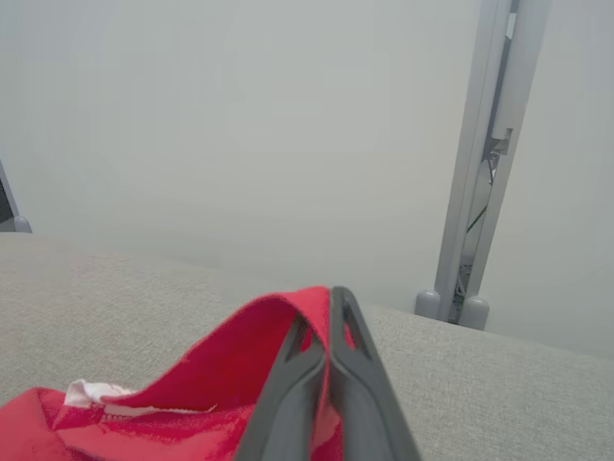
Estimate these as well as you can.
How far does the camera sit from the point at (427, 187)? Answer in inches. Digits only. 22.4
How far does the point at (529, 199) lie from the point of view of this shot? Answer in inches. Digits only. 20.7
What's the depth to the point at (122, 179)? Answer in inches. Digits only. 30.3
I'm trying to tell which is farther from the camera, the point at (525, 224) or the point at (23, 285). point at (525, 224)
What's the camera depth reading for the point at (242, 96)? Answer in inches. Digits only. 24.7
